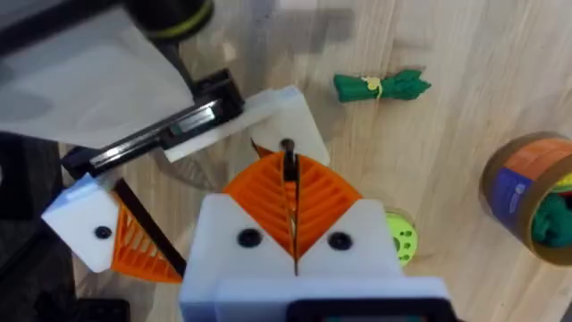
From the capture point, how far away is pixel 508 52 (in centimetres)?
37.6

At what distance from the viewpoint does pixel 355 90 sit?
0.35m

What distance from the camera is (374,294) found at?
100mm

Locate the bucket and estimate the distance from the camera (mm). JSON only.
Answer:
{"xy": [528, 193], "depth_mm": 351}

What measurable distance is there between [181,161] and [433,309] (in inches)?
13.54

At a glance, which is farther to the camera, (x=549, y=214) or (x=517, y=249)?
(x=517, y=249)

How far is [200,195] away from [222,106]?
254 mm

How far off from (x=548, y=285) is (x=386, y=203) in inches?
12.99

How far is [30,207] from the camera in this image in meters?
1.37

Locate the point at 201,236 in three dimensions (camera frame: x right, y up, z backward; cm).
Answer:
(-3.5, -3.2, -13.0)

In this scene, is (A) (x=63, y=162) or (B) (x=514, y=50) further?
(B) (x=514, y=50)

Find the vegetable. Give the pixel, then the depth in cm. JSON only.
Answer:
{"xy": [380, 87], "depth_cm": 35.5}

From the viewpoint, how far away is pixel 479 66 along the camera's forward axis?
0.38m

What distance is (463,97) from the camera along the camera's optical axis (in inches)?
15.40

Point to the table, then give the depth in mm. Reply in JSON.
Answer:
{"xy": [429, 36], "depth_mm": 361}

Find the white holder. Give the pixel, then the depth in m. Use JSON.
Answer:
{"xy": [267, 116], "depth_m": 0.190}

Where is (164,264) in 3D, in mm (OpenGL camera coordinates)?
(-92, -79, -239)

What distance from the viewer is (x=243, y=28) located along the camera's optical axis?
0.34 meters

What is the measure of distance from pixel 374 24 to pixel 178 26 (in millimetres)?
321

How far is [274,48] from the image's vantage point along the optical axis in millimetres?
352
